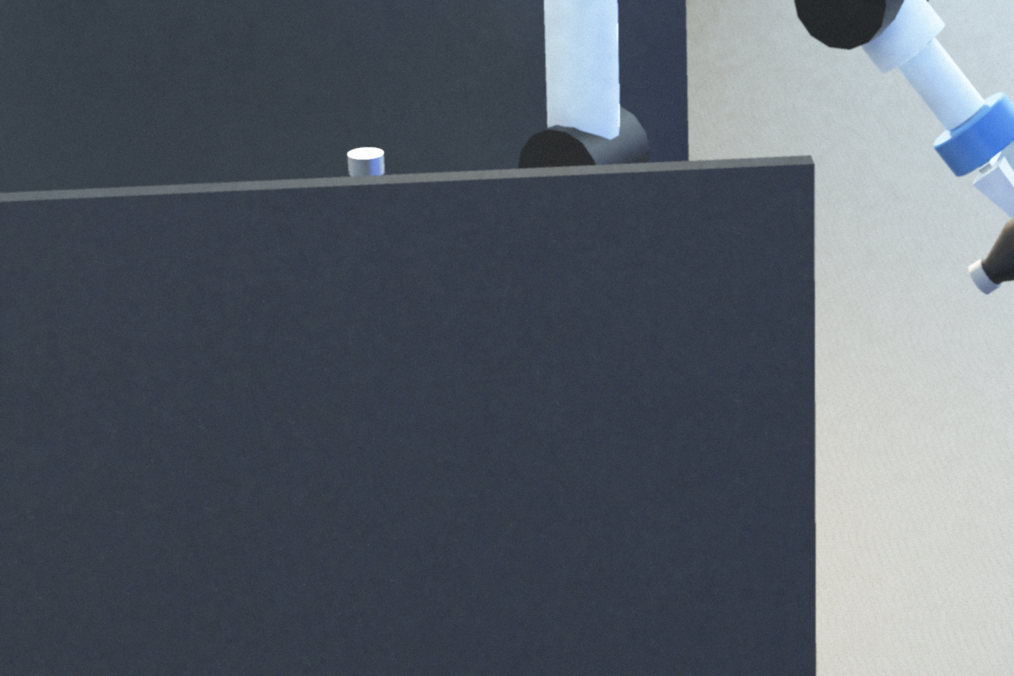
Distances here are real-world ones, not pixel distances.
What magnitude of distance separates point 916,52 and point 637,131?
0.371 m

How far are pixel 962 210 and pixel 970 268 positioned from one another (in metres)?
2.648

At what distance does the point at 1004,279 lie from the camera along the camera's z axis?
9.699 feet

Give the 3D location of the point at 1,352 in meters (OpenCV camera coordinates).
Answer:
(-0.361, 0.010, 2.382)

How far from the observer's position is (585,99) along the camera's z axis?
3125 millimetres

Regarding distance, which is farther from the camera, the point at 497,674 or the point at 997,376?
the point at 997,376

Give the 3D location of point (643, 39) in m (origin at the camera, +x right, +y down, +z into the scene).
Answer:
(0.139, -0.304, 3.398)

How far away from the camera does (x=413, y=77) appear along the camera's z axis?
3402 mm

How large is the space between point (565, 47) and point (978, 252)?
94.23 inches

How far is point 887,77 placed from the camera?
6.334 m

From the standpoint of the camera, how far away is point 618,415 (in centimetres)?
241.8

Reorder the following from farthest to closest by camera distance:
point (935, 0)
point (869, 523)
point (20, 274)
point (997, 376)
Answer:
point (935, 0) > point (997, 376) > point (869, 523) > point (20, 274)

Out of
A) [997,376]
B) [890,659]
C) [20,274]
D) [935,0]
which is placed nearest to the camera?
[20,274]

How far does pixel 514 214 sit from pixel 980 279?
0.729 metres

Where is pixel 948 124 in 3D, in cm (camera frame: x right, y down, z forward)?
(38.6, -18.6, 291.4)

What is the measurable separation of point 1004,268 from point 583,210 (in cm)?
69.8

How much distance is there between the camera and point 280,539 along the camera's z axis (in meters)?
2.443

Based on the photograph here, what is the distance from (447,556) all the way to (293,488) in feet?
0.412

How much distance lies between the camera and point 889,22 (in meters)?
2.871

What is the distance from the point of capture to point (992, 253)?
295.3 cm

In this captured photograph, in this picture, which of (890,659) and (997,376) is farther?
(997,376)

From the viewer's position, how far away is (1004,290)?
17.149 ft
